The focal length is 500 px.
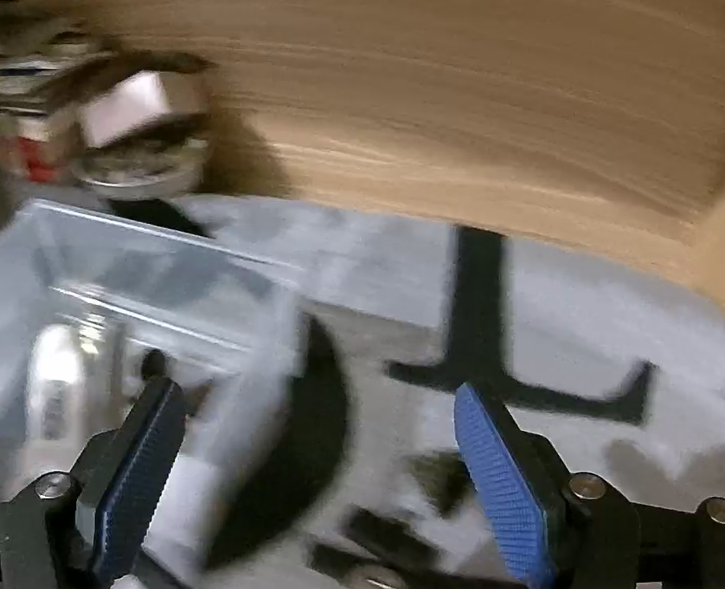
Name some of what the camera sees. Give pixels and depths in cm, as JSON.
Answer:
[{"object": "bin", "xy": [138, 296], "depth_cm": 25.7}]

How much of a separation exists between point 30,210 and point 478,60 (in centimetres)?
30.8

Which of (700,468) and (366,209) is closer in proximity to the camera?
(700,468)

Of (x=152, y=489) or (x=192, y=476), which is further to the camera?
(x=192, y=476)

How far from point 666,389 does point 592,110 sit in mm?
204

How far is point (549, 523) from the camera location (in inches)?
2.71

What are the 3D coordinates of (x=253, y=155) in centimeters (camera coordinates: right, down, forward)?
(-9.1, -11.7, 39.8)

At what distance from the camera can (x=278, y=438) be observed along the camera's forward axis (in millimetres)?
234

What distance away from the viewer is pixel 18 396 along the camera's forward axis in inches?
8.73

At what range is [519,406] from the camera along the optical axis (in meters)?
0.262

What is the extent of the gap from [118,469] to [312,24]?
33.6cm

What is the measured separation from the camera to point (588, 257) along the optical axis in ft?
1.125

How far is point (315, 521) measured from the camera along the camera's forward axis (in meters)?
0.205

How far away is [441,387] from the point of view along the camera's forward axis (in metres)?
0.267

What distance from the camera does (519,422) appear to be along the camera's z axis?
25.4cm

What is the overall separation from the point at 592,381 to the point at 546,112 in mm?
194

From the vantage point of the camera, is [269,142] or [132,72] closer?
[132,72]

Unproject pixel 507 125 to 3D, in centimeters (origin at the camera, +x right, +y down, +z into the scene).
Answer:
(11.1, -12.5, 34.7)
